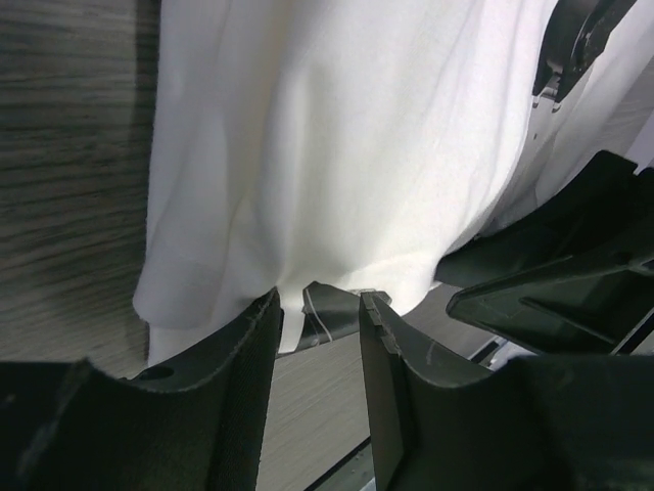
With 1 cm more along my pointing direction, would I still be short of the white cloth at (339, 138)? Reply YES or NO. YES
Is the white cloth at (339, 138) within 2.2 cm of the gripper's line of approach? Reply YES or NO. NO
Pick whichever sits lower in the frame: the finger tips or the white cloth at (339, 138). the finger tips
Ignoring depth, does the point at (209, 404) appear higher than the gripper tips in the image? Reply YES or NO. NO
